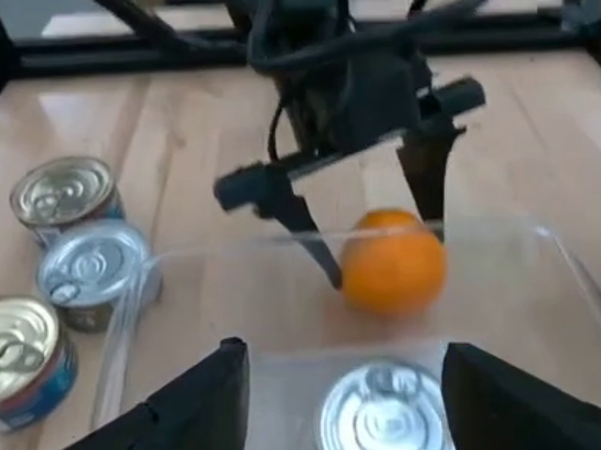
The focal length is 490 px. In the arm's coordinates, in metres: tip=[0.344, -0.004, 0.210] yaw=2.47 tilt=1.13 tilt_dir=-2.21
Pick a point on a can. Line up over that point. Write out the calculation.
Can: pixel (385, 434)
Spot straight below the gripper: below the picture
Error right in the picture: about 0.028 m
Error up in the picture: about 0.060 m
Picture right, in the arm's axes = (cos(yaw), sin(yaw)) = (cos(2.47), sin(2.47)) = (-0.783, 0.622)
Picture up, in the arm's axes = (-sin(yaw), cos(yaw)) = (-0.622, -0.783)
Move = error right * picture right + error up * picture up = 0.028 * (-0.783, 0.622) + 0.060 * (-0.622, -0.783) = (-0.059, -0.030) m
Goal = tip + move = (0.344, -0.004) + (-0.059, -0.030) = (0.285, -0.034) m
Length of the move = sqrt((-0.059)^2 + (-0.030)^2) = 0.066 m
Lined up before moving (within 0.02 m)? 0.066 >= 0.02, so no
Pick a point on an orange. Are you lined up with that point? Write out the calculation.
Orange: pixel (393, 262)
Spot straight below the gripper: below the picture
Error right in the picture: about 0.045 m
Error up in the picture: about 0.172 m
Picture right, in the arm's axes = (cos(yaw), sin(yaw)) = (cos(2.47), sin(2.47)) = (-0.783, 0.622)
Picture up, in the arm's axes = (-sin(yaw), cos(yaw)) = (-0.622, -0.783)
Move = error right * picture right + error up * picture up = 0.045 * (-0.783, 0.622) + 0.172 * (-0.622, -0.783) = (-0.142, -0.107) m
Goal = tip + move = (0.344, -0.004) + (-0.142, -0.107) = (0.202, -0.111) m
Length of the move = sqrt((-0.142)^2 + (-0.107)^2) = 0.178 m
Lined up (within 0.02 m)? 0.178 >= 0.02, so no
